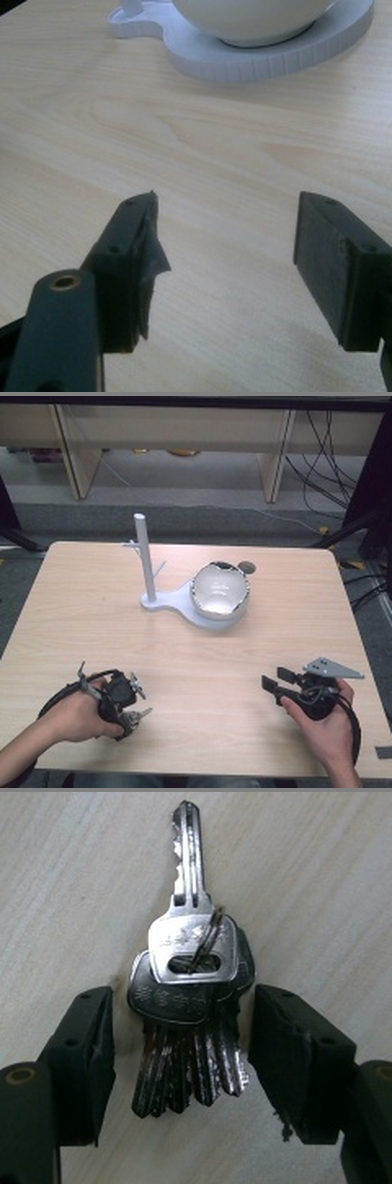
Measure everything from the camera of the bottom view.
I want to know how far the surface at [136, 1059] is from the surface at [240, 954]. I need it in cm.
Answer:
4.6
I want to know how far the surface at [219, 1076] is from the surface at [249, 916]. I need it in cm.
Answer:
5.0
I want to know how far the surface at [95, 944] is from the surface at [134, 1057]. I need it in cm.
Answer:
3.7
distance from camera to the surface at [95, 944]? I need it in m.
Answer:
0.104
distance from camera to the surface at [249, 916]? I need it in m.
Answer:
0.108
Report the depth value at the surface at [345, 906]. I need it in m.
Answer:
0.112
